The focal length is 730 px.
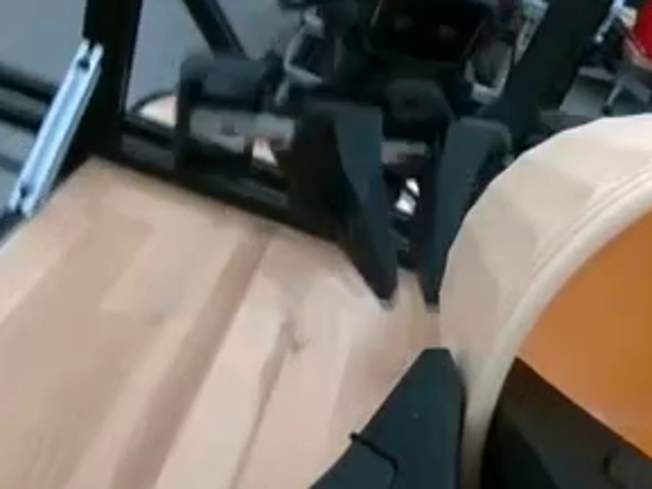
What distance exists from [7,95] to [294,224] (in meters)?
0.29

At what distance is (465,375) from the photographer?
0.09 m

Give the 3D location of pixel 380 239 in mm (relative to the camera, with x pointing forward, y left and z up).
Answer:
(271, -21, 2)

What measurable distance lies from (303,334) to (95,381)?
163 millimetres

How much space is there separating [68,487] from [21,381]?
0.09m

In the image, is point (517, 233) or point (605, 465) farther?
point (517, 233)

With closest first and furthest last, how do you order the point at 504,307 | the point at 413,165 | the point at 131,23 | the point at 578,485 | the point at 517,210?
the point at 578,485 → the point at 504,307 → the point at 517,210 → the point at 413,165 → the point at 131,23

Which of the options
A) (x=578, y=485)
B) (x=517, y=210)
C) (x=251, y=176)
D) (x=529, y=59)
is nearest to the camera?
(x=578, y=485)

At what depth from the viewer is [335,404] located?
1.750 feet

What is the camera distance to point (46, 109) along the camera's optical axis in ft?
2.31

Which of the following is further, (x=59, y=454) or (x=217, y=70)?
(x=59, y=454)

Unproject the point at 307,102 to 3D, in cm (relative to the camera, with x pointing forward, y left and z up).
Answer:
(29.6, 0.6, 5.7)

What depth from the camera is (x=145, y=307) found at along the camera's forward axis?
1.836ft

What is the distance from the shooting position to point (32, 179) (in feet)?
2.02

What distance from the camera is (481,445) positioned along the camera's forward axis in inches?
3.37

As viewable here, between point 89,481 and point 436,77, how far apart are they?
30.4cm

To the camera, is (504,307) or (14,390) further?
(14,390)

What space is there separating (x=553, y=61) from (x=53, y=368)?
0.44 m

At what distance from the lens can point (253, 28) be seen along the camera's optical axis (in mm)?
3176

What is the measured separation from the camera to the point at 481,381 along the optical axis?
8.7cm

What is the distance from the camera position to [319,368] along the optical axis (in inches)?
22.01

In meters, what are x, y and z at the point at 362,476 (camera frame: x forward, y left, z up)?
(0.066, -0.003, -0.021)

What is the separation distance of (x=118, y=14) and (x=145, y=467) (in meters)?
0.37
